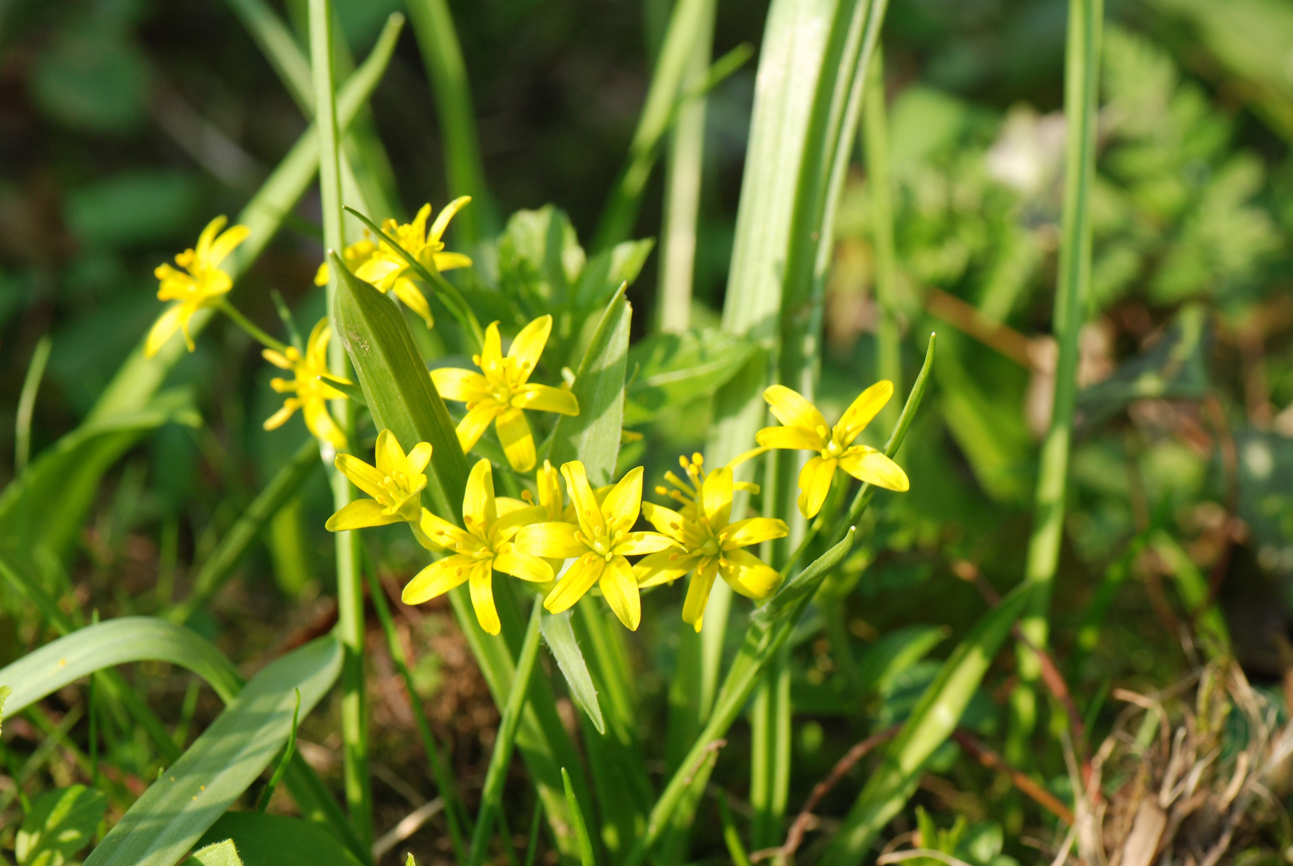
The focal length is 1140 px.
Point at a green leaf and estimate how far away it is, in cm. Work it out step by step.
Location: (398, 383)
Opposite edges: (334, 254), (460, 513)
Apparent span = sqrt((460 - 334)**2 + (513 - 254)**2) = 288 px
Physical span ~ 4.7 cm
Depth = focal length * physical span / apparent span = 1140 * 4.7 / 288 = 18.6 cm
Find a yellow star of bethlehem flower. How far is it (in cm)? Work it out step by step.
Location: (479, 548)
Opposite edges: (419, 603), (507, 497)
Apparent span = sqrt((507 - 419)**2 + (603 - 497)**2) = 138 px
Physical span ~ 2.2 cm
Depth = focal length * physical span / apparent span = 1140 * 2.2 / 138 = 18.2 cm
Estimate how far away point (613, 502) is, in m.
0.179
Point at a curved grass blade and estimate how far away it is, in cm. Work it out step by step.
Location: (572, 664)
Opposite edges: (545, 610), (603, 733)
Apparent span = sqrt((603 - 545)**2 + (733 - 610)**2) = 136 px
Physical span ~ 2.1 cm
Depth = focal length * physical span / apparent span = 1140 * 2.1 / 136 = 17.6 cm
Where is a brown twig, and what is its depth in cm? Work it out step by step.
Location: (1014, 775)
Opposite edges: (953, 731), (1073, 821)
Apparent span = sqrt((1073 - 953)**2 + (821 - 731)**2) = 150 px
Physical span ~ 3.1 cm
Depth = focal length * physical span / apparent span = 1140 * 3.1 / 150 = 23.6 cm
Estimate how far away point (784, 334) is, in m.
0.235
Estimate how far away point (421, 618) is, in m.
0.287
